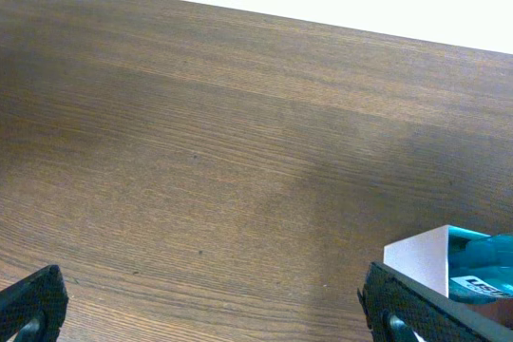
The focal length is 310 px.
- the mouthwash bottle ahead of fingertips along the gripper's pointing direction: 89 mm
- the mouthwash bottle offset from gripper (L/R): 184 mm right
